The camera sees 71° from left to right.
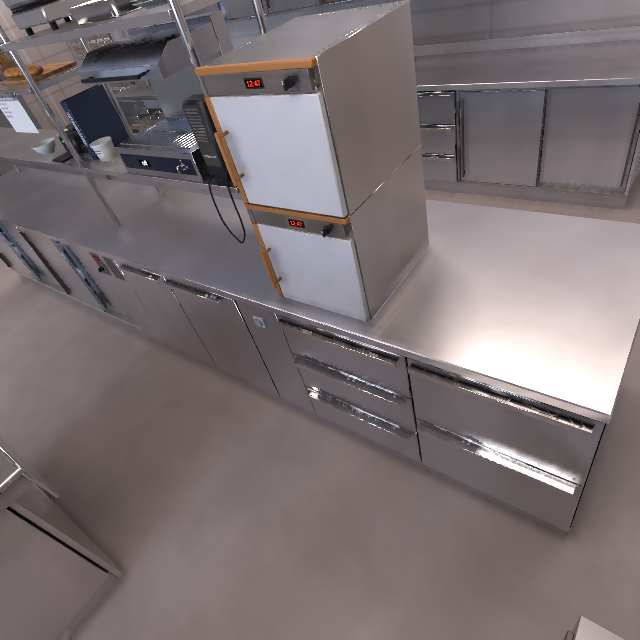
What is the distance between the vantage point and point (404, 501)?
2013 mm

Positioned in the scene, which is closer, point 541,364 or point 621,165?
point 541,364

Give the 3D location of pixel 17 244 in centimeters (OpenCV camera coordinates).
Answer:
(-259.1, -64.7, 383.7)

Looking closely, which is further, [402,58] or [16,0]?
[16,0]

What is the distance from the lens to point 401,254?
1691mm

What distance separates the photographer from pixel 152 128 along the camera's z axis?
219.8cm

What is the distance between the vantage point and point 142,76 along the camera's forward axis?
1667mm

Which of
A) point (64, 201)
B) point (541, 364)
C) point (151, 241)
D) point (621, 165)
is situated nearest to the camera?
point (541, 364)

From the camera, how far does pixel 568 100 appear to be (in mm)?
2923

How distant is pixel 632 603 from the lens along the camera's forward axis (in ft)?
5.155

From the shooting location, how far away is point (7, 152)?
121.61 inches

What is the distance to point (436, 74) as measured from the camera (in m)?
3.445

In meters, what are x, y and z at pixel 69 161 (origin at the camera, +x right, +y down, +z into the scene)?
(-1.443, -0.913, 2.580)

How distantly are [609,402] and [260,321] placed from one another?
1311 mm

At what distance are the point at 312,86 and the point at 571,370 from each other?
1051 millimetres

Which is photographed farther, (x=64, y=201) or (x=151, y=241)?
(x=64, y=201)

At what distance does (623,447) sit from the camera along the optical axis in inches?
77.35

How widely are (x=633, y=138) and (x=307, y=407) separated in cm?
265.7

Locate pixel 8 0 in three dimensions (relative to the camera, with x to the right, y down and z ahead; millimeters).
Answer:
(-1356, -1391, 1949)

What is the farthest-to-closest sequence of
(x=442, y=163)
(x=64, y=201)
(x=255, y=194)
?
(x=442, y=163) > (x=64, y=201) > (x=255, y=194)

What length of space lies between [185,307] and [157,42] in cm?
121.8

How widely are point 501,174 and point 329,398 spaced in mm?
2439

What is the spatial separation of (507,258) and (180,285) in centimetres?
148.9
